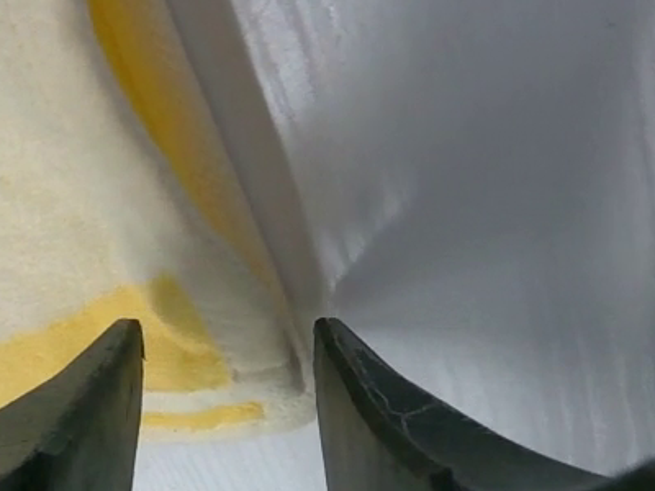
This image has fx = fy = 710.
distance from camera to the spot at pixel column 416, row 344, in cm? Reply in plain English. In camera coordinates, the spot at pixel column 416, row 344 has a depth of 15.4 cm.
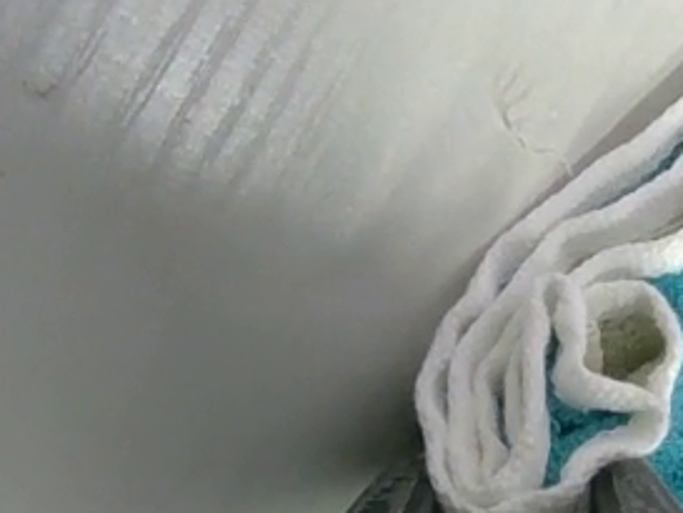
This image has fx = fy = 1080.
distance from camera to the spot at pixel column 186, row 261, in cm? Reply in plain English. In camera coordinates, the spot at pixel column 186, row 261 has a depth of 10.6 cm.
